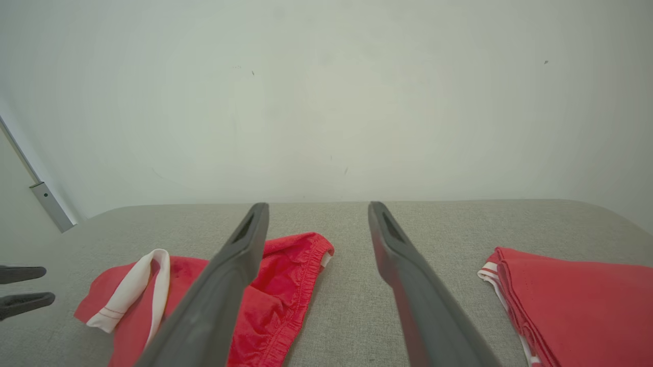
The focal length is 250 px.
the garment at x=285, y=295 depth from viewpoint ... 25.4 cm
the spot at pixel x=133, y=246 z-depth ... 39.0 cm
est. distance the garment at x=285, y=295 to the spot at pixel x=239, y=54 ... 49.3 cm
the spot at pixel x=381, y=124 or the spot at pixel x=309, y=332 in front ... The spot at pixel x=309, y=332
the spot at pixel x=96, y=85 to the spot at pixel x=569, y=65 depth separation ... 22.2 cm
straight-line distance the spot at pixel x=381, y=124 to the spot at pixel x=309, y=332 ... 41.8 cm
